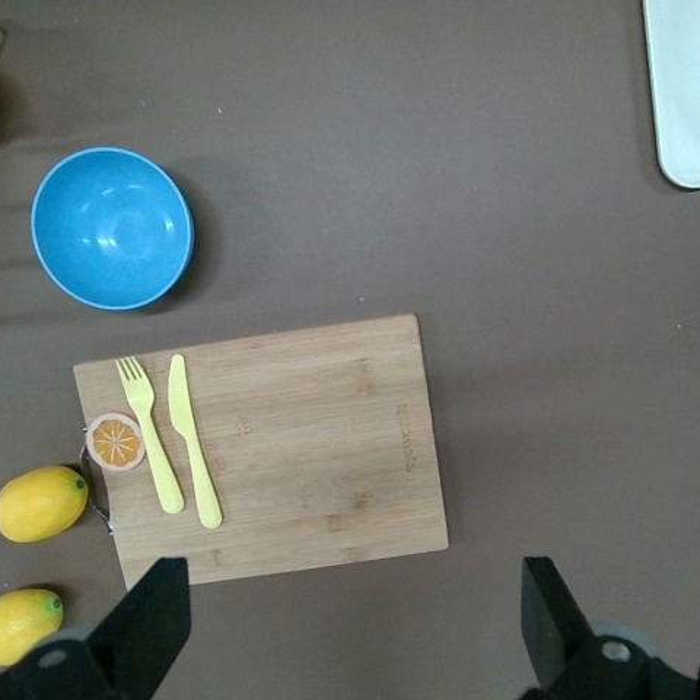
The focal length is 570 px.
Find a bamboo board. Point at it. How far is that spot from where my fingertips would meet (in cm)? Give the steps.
Where the fingertips would meet: pixel (357, 569), depth ≈ 16.4 cm
Bamboo board: pixel (264, 446), depth ≈ 54.6 cm
Ahead = object depth − fingertip depth = 54.6 − 16.4 = 38.2 cm
Right of the fingertips ≈ -11.3 cm
Down from the fingertips ≈ 2.5 cm
Total distance = √(ahead² + right² + down²) = √(38.2² + (-11.3)² + 2.5²) = 39.9 cm
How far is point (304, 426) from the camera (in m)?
0.543
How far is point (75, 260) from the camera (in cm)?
50.0
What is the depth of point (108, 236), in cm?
51.4
